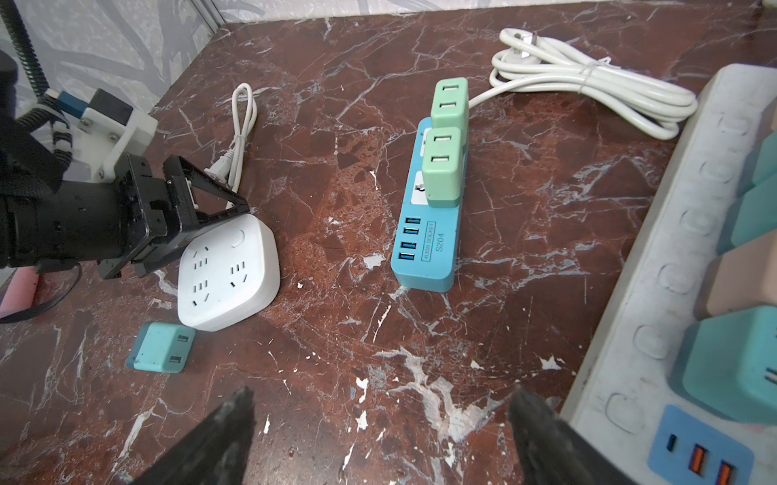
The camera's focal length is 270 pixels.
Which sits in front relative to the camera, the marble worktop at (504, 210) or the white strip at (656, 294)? the white strip
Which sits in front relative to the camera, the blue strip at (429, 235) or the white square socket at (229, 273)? the blue strip
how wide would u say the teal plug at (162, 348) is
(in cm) 5.1 centimeters
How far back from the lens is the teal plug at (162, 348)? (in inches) 10.0 inches
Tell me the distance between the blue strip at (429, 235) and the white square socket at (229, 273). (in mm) 194 millimeters
